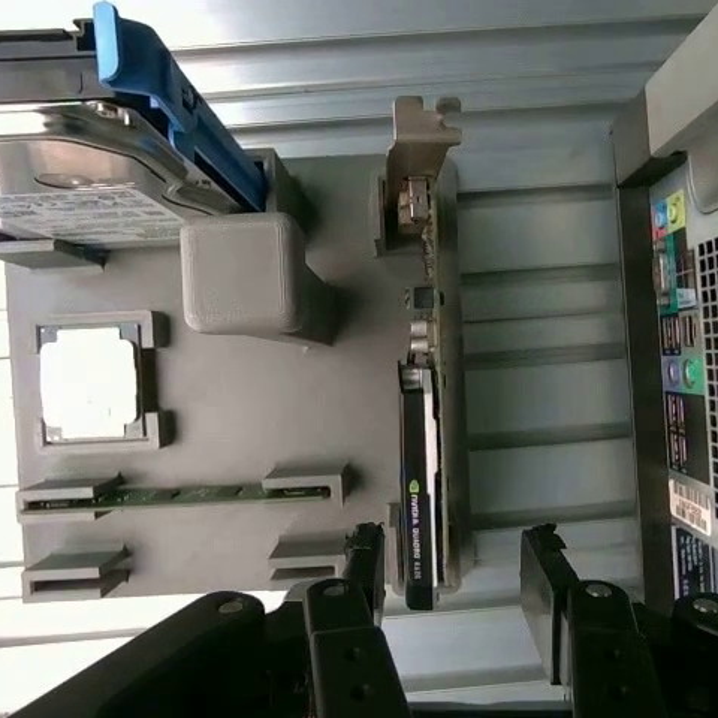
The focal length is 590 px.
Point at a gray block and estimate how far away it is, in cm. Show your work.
Pixel: (250, 284)
Edges: (259, 214), (259, 337)
Size in pixels = 337 - 214 = 123 px
Actual size ≈ 3.0 cm
Distance = focal length · actual size / size in pixels = 590 · 3.0 / 123 = 14.4 cm
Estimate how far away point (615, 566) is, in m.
0.292
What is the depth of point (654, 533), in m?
0.276
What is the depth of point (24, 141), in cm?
14.3
